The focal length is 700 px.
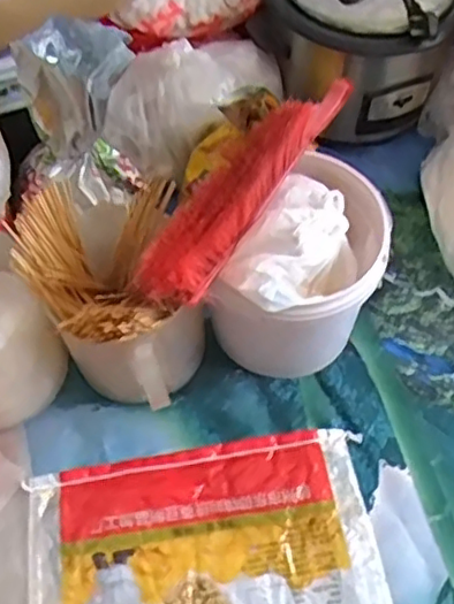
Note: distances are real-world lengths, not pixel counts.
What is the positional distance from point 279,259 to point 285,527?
28.3cm

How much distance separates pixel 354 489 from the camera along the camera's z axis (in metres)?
0.775

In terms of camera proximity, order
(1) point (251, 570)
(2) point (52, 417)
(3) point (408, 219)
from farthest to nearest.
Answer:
(3) point (408, 219) > (2) point (52, 417) > (1) point (251, 570)

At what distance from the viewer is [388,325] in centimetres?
87.7

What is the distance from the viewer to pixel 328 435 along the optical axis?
2.606 ft

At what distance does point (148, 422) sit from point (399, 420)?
28.6 cm

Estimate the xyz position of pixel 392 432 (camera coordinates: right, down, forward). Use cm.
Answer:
(18.7, 14.7, 80.6)

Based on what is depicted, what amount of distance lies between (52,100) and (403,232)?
18.96 inches

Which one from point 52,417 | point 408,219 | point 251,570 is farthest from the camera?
point 408,219

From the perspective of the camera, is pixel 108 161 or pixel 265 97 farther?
pixel 108 161

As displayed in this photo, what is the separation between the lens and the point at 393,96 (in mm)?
915

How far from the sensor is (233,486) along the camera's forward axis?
2.518 ft

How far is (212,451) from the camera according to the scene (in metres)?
0.783

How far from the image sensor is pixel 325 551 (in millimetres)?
735

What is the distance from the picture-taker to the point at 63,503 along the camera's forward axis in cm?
74.6

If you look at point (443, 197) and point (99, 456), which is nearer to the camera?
point (99, 456)

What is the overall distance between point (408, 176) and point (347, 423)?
39.4 cm

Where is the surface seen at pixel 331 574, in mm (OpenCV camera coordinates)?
(105, 274, 725)

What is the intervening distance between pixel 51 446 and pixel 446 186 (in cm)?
57.4

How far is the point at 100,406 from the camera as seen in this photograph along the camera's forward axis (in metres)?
0.822

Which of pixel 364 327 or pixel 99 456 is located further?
pixel 364 327

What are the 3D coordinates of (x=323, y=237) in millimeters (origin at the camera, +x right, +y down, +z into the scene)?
(97, -66, 706)

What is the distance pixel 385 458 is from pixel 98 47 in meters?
0.561
